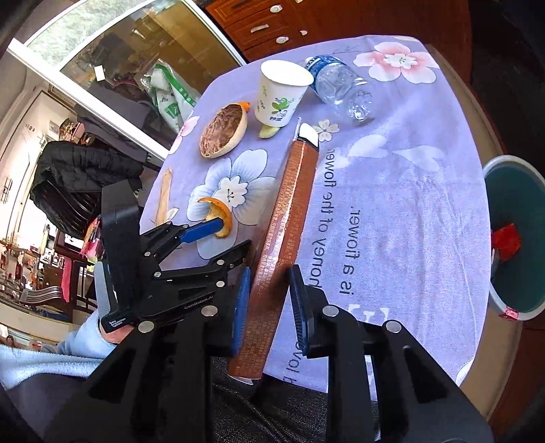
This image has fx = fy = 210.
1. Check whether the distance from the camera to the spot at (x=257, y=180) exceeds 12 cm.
yes
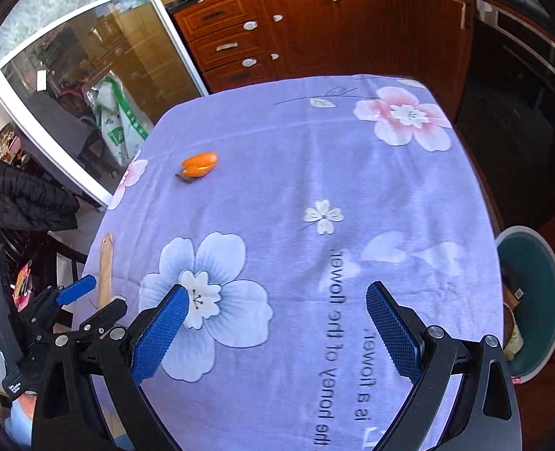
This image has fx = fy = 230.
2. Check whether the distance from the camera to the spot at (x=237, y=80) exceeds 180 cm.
no
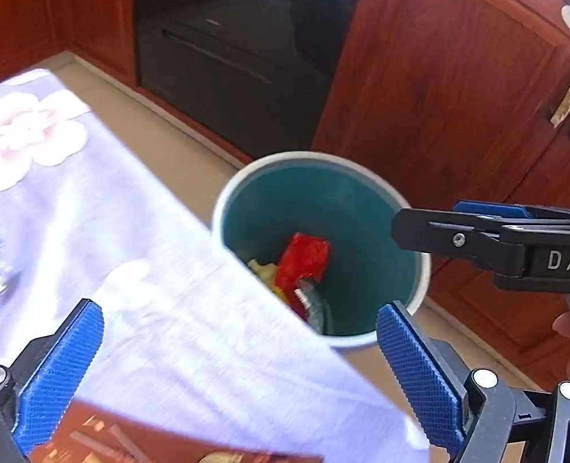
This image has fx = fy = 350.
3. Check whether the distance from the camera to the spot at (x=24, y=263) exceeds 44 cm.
no
